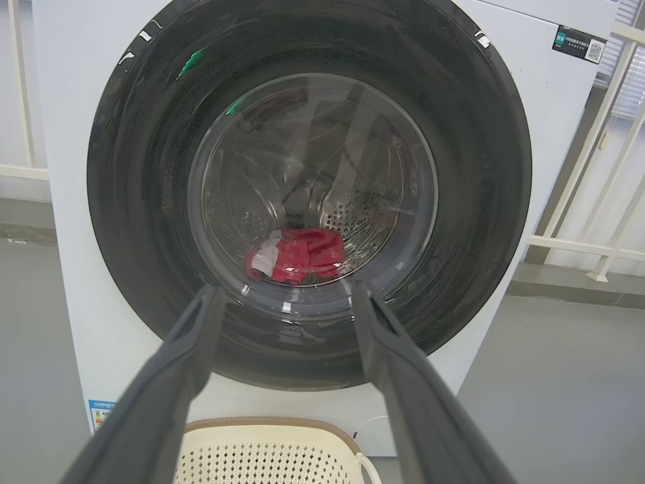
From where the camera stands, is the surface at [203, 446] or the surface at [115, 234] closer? surface at [115, 234]
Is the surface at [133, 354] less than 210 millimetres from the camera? No
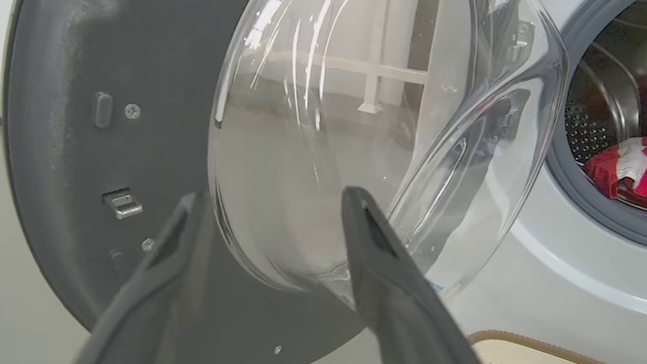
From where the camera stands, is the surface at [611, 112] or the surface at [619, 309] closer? surface at [619, 309]
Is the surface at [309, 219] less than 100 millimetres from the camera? No
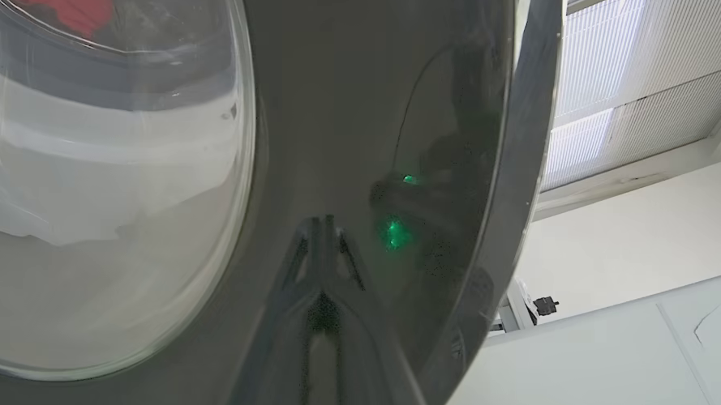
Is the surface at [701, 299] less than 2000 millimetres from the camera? Yes
